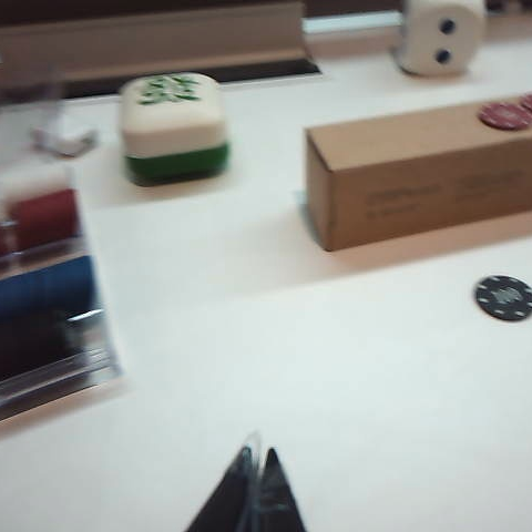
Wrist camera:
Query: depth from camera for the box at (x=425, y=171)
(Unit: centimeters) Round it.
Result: 34
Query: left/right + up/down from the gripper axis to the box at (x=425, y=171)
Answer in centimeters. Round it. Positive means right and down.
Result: (9, 3)
